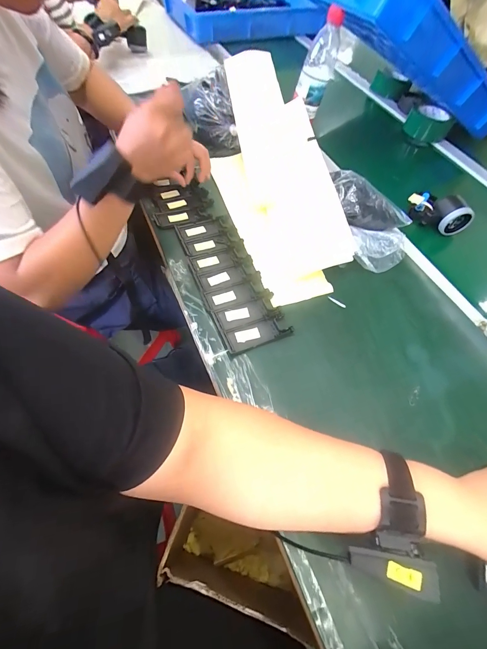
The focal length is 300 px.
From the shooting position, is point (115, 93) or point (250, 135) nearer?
point (115, 93)

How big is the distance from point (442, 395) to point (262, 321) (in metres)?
0.273

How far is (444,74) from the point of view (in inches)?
22.95

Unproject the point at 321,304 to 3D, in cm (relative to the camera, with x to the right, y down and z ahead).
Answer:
(12.6, -3.2, 48.0)

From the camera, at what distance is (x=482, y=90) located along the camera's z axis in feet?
2.099

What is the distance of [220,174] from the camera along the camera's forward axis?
0.704m

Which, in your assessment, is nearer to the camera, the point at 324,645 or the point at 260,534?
the point at 324,645

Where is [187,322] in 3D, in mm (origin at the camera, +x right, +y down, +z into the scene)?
(-85, -3, 453)

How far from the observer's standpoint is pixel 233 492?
0.927 ft

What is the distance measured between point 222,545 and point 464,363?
78.1 centimetres

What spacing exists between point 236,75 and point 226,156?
0.517 ft

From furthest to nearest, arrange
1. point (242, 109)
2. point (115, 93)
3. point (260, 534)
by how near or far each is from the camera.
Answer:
point (260, 534) > point (242, 109) > point (115, 93)

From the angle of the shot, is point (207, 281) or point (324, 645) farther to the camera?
point (207, 281)

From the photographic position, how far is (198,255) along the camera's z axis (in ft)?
1.676

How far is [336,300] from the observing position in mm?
484

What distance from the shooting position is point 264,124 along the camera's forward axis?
721mm

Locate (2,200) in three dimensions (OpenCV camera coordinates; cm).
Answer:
(-28.1, -14.4, 34.7)

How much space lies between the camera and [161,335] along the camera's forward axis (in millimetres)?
1077

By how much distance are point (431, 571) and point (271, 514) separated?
0.135 meters

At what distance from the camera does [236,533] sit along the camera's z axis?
0.836 metres

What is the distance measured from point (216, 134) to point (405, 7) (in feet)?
1.283

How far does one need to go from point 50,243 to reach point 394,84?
1.065 m

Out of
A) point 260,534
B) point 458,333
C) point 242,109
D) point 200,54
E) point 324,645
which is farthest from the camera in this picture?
point 200,54
